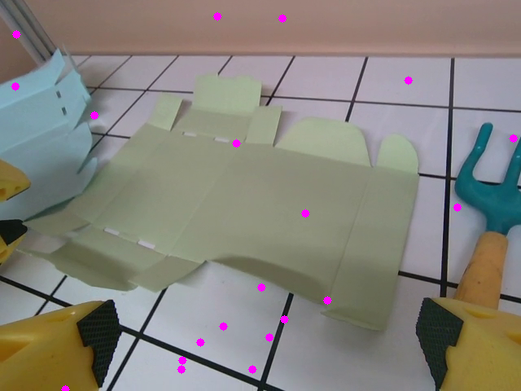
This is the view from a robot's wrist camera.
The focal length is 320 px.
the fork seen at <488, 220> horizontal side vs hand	Right
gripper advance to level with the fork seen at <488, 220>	140 millimetres
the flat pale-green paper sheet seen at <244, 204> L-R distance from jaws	17 millimetres left
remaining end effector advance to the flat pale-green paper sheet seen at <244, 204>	197 millimetres
